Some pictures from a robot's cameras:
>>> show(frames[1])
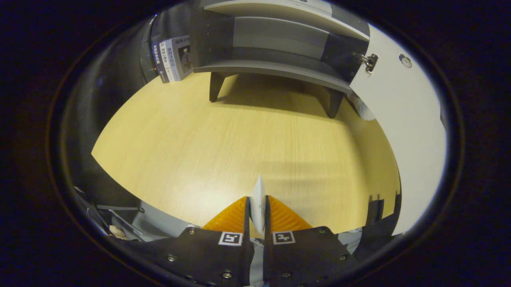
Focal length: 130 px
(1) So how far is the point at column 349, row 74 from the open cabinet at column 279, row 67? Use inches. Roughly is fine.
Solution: 8 inches
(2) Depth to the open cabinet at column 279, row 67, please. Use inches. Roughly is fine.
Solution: 8 inches
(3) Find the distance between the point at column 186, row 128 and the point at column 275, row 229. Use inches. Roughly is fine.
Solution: 11 inches
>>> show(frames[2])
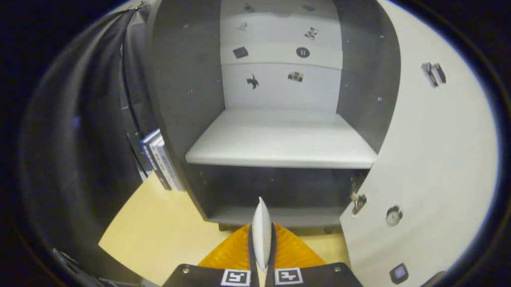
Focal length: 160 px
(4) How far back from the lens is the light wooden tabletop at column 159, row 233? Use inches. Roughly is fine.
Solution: 16 inches
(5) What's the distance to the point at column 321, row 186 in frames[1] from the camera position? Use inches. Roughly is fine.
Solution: 8 inches
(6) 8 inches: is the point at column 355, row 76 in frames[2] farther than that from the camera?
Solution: yes
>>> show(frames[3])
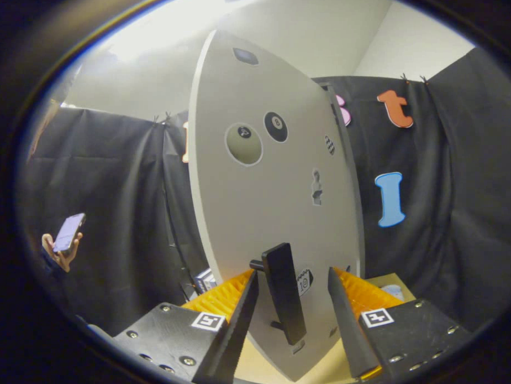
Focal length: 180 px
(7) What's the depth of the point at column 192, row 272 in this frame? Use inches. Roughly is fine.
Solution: 41 inches
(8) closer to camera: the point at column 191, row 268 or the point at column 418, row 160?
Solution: the point at column 418, row 160
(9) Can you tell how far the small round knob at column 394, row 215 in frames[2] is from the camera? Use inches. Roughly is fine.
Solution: 6 inches
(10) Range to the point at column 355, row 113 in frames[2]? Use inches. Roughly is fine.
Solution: 13 inches
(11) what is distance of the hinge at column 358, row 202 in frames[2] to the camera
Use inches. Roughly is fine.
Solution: 10 inches
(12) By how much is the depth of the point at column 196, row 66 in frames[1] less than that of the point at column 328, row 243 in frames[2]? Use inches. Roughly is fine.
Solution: 6 inches
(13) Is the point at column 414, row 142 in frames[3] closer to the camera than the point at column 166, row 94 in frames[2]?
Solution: no
